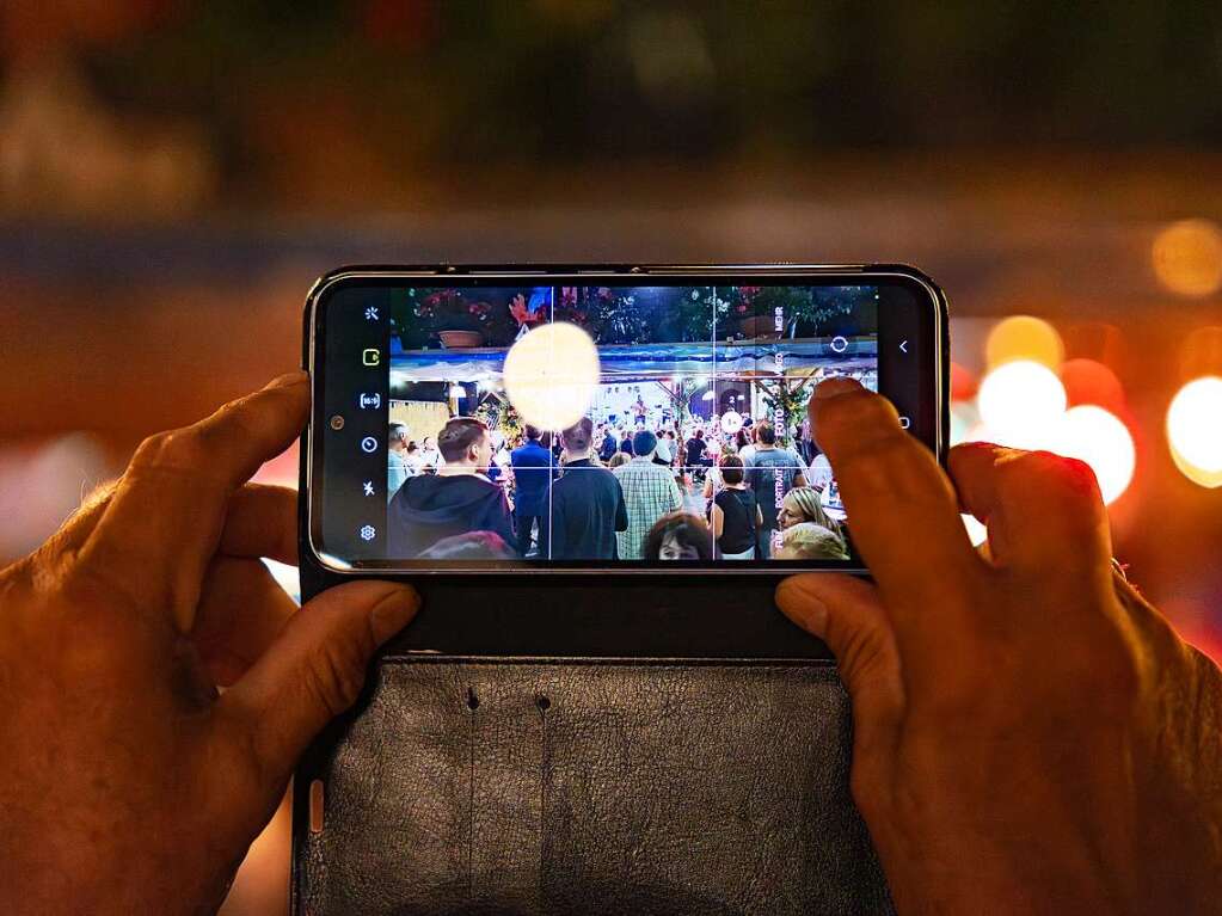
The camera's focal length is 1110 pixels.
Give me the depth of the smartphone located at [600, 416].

0.280 m.

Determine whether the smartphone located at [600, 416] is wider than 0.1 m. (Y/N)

N.

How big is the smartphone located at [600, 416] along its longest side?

0.162 m.

